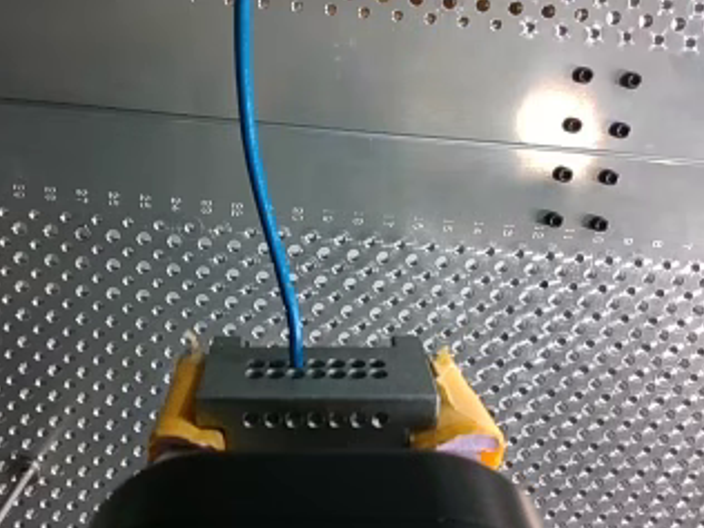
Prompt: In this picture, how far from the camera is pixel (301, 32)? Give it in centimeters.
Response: Around 41cm.

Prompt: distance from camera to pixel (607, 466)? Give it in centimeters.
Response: Around 51cm.

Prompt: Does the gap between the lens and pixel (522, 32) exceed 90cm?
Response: No.

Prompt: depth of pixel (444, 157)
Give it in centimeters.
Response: Around 44cm.

